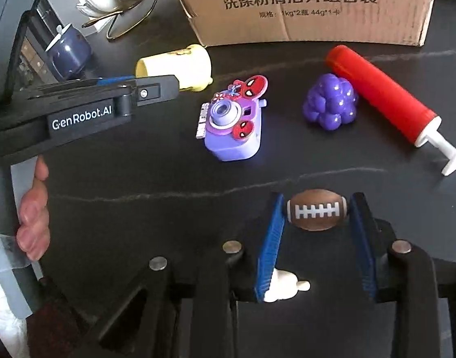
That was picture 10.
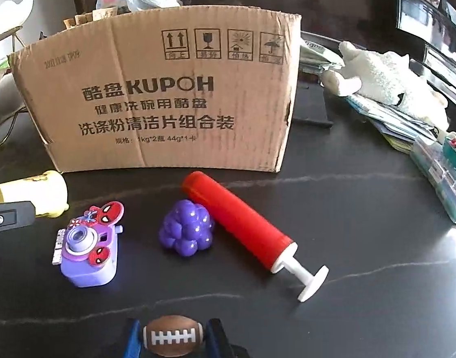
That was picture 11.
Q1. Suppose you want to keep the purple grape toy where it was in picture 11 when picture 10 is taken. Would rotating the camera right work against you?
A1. No.

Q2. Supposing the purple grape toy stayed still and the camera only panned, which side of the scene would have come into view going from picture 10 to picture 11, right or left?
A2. Right.

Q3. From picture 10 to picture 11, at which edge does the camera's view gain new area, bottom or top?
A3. Top.

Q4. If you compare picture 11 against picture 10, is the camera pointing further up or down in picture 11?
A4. Up.

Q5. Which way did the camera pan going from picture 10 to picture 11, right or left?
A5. Right.

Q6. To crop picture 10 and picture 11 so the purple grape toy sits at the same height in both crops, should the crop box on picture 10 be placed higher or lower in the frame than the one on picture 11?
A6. Higher.

